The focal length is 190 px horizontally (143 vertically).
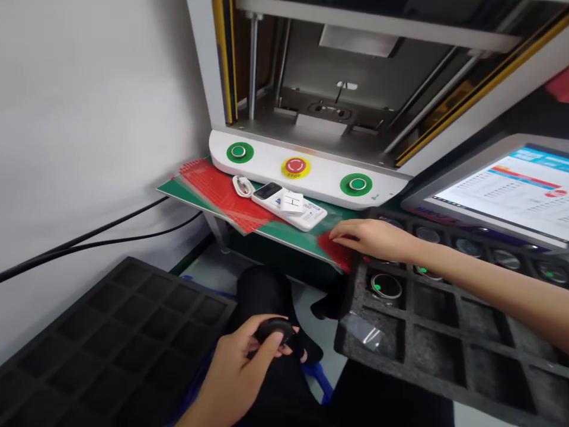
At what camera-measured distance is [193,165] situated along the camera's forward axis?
428 mm

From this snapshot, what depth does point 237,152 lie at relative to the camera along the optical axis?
37.8 centimetres

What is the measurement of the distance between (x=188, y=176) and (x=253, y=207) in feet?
0.592

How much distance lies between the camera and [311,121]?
40.1cm

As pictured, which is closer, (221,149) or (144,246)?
(221,149)

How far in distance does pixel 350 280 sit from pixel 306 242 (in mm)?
102

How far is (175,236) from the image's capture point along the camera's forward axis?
632mm

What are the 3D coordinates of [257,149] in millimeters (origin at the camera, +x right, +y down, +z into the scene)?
(-59, -176, 386)

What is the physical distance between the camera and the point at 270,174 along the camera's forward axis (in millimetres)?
387

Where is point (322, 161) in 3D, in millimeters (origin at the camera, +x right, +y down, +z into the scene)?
(71, -135, 382)

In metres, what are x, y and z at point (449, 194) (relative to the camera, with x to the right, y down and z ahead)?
(0.286, -0.044, 0.365)

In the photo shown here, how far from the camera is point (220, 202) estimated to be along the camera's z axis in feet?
1.225

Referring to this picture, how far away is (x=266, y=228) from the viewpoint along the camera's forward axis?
0.352 meters

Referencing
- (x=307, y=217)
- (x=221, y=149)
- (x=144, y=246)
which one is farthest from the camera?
(x=144, y=246)

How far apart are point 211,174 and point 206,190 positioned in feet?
0.184

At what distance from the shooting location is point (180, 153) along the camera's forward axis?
1.312ft

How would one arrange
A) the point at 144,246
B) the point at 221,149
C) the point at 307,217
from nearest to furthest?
1. the point at 307,217
2. the point at 221,149
3. the point at 144,246

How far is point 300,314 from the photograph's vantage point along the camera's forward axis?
2.558 feet

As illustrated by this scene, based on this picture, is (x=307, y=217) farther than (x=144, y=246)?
No

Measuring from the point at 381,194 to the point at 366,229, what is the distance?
15.8 centimetres

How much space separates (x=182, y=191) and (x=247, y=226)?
17.7 cm

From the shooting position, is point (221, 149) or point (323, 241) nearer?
point (323, 241)

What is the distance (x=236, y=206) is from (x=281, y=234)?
0.116 m
